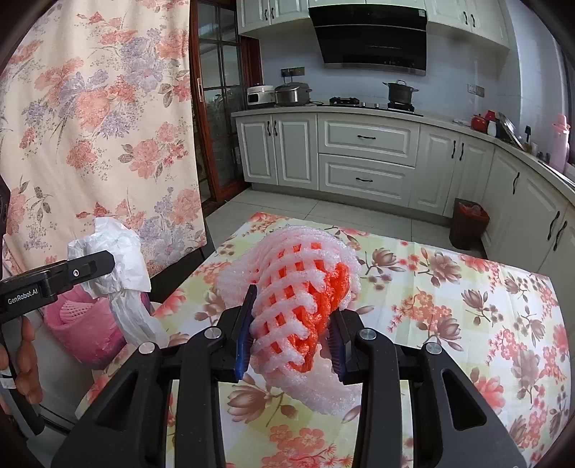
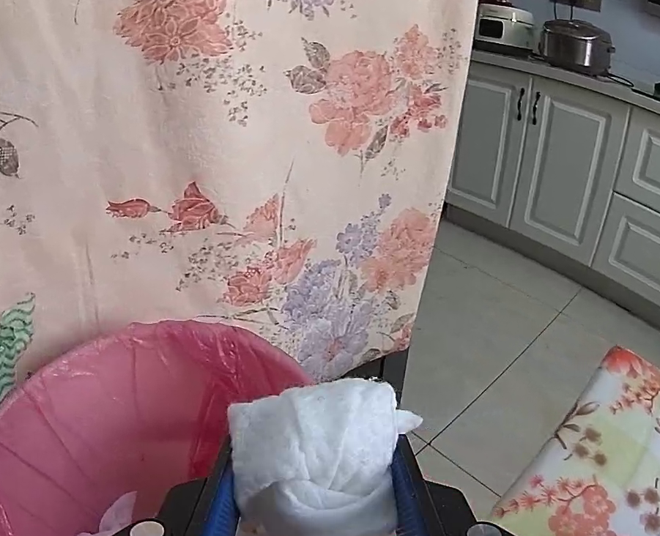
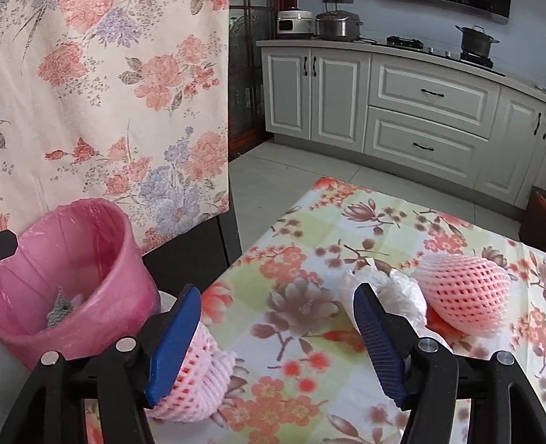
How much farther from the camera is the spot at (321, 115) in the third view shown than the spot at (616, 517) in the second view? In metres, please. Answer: 1.48 metres.
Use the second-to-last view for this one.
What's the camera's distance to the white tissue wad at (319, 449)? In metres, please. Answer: ~0.10 metres.
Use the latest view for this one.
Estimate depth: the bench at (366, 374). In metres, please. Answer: ~0.22 metres.
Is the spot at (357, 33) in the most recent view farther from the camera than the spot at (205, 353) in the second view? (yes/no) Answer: Yes.
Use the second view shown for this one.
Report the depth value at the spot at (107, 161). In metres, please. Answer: ~0.30 metres.
